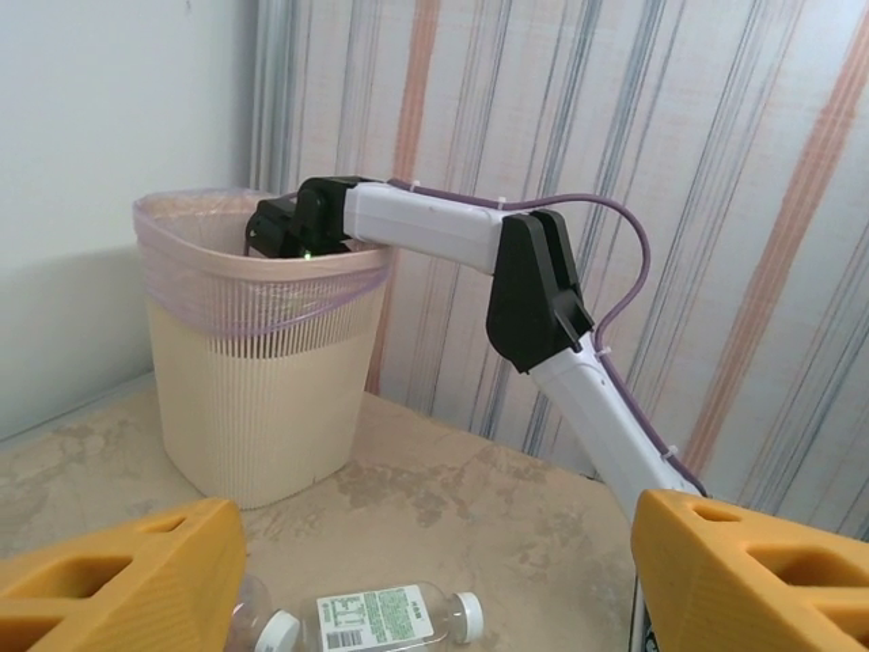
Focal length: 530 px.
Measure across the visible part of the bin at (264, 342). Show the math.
Real size ≈ 24.0 cm
Edges: (154, 357), (375, 327)
Size in the image = √((375 - 154)² + (357 - 327)²) = 223 px
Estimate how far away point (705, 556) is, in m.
0.070
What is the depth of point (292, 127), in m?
0.879
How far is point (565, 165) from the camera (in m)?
0.719
